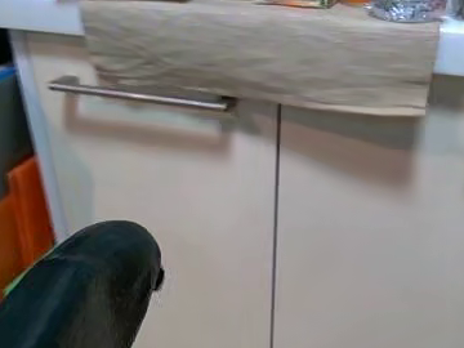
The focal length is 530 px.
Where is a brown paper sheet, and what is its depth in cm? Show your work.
Pixel: (254, 50)
Opposite edges: (251, 98), (260, 4)
Apparent span = sqrt((260 - 251)^2 + (98 - 4)^2) = 94 px
Actual span ≈ 8.6 cm
Distance from the camera = focal length * actual span / apparent span = 530 * 8.6 / 94 = 48.5 cm
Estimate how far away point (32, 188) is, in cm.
64.1
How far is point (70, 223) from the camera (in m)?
0.685
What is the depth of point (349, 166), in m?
0.524
